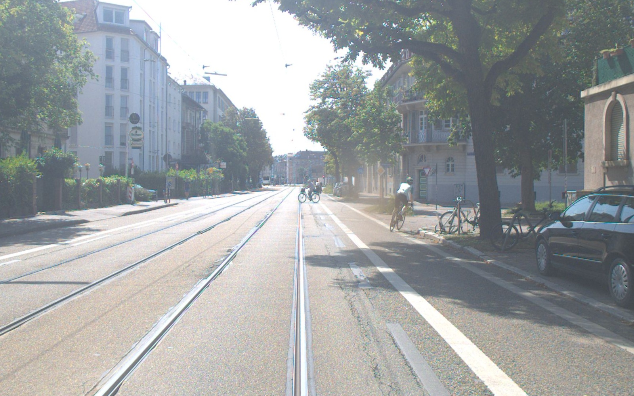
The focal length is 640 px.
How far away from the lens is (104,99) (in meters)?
61.8

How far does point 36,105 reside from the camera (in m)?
26.1

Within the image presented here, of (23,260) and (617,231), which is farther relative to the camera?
(23,260)

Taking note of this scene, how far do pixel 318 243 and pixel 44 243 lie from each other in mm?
6951

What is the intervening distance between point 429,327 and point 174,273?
5.12 meters

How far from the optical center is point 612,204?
9.17m

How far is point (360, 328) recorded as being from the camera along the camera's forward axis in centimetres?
668

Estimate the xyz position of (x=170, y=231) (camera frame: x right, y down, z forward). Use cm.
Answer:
(-456, 100, 1987)

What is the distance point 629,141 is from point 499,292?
35.5 ft

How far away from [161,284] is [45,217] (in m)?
19.1

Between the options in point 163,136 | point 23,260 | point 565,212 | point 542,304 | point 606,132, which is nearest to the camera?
point 542,304

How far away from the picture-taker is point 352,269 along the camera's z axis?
37.3 ft

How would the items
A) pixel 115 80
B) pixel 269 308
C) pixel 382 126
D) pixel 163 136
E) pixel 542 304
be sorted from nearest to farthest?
pixel 269 308
pixel 542 304
pixel 382 126
pixel 115 80
pixel 163 136

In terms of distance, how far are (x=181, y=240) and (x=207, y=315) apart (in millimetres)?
10039

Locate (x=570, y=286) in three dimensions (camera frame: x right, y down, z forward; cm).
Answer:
(385, 128, 989)

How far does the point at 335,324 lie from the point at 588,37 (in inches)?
937

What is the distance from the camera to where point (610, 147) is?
19043 mm

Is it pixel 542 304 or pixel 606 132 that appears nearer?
pixel 542 304

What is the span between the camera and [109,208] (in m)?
35.3

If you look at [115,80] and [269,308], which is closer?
[269,308]

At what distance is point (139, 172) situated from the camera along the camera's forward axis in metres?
61.1

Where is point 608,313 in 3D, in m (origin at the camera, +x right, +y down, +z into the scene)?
(3.60, 1.36, 8.06)

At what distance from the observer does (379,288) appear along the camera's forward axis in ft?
30.4
